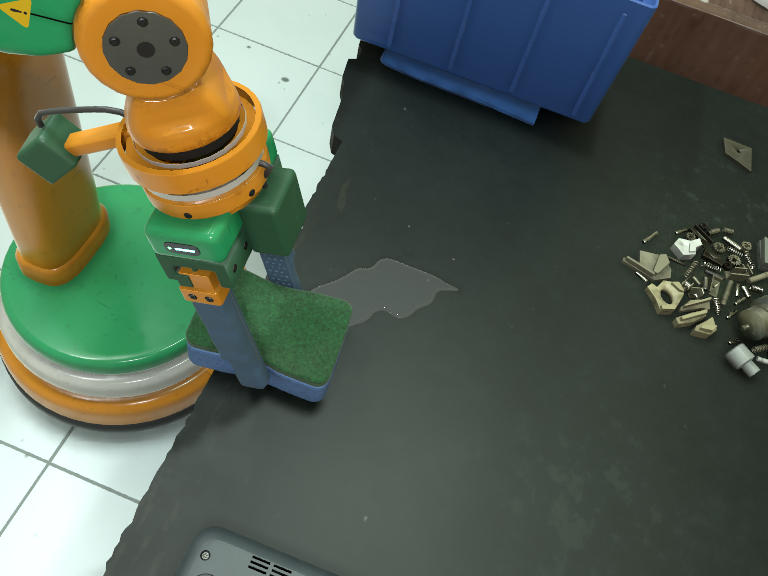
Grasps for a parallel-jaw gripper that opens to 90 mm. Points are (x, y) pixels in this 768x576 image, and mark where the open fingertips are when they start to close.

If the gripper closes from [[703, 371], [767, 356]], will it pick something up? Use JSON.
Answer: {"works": true}

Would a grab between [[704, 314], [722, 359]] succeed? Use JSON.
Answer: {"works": false, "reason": "finger_hits_object"}

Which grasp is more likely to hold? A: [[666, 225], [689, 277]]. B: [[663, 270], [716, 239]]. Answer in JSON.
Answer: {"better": "A", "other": "blocked"}

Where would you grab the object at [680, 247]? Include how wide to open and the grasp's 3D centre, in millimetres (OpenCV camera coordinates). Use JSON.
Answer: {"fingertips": [[660, 237], [706, 264]], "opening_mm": 42, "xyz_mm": [251, -31, 601]}

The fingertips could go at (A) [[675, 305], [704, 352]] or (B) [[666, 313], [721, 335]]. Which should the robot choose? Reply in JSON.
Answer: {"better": "A", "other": "blocked"}

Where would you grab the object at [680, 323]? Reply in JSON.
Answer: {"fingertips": [[684, 309], [708, 345]]}

